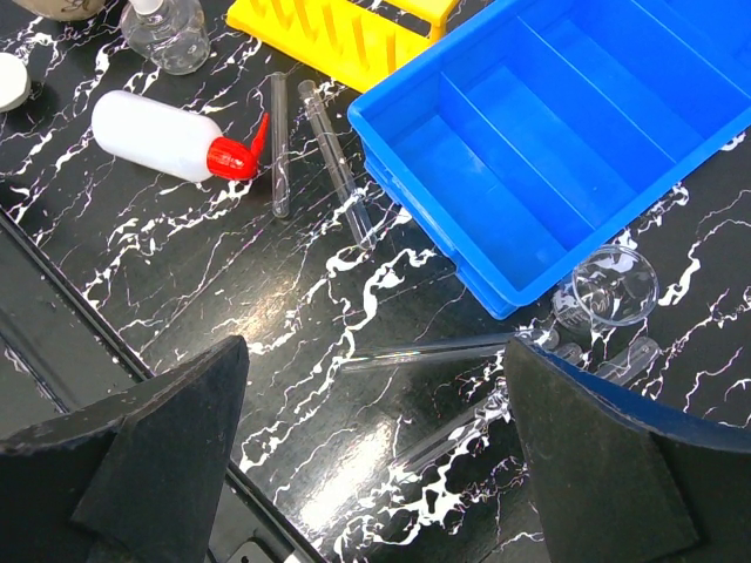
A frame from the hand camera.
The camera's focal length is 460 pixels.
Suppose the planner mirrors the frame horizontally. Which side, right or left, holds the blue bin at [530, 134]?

Left

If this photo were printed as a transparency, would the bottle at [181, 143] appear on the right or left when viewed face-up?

Left

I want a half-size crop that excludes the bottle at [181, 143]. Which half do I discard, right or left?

Left

